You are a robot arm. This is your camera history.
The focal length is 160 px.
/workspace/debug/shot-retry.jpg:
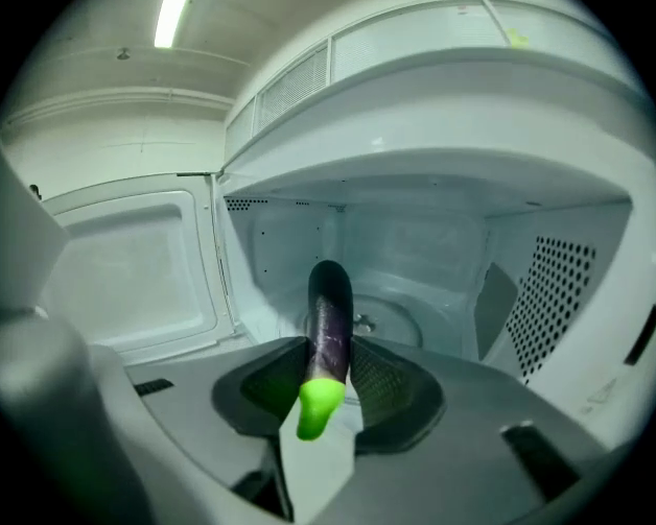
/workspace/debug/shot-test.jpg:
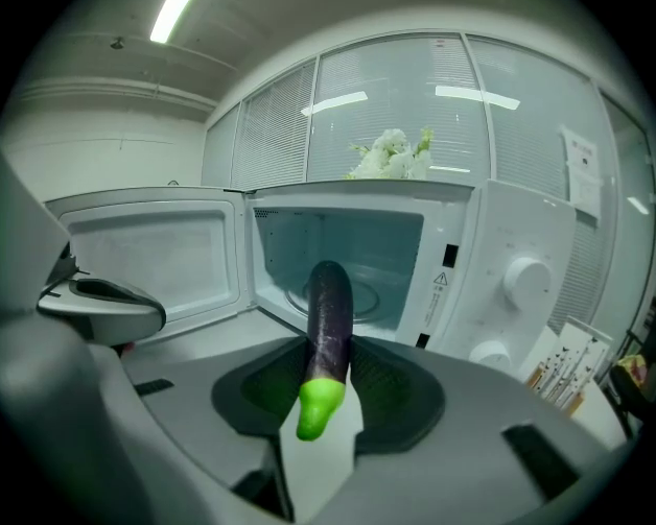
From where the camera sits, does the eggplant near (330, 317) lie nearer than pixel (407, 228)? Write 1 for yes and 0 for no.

1

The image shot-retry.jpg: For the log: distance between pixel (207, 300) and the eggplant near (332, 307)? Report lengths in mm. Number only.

182

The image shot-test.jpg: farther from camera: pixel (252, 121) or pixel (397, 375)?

pixel (252, 121)

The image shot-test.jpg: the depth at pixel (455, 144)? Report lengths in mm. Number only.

531

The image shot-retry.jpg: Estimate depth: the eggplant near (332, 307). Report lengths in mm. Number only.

119

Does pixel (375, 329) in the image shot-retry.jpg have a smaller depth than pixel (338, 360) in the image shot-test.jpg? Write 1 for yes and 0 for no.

0

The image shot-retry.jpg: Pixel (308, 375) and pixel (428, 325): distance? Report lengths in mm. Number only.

208

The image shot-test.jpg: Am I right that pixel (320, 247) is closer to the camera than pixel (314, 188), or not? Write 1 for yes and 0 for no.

0

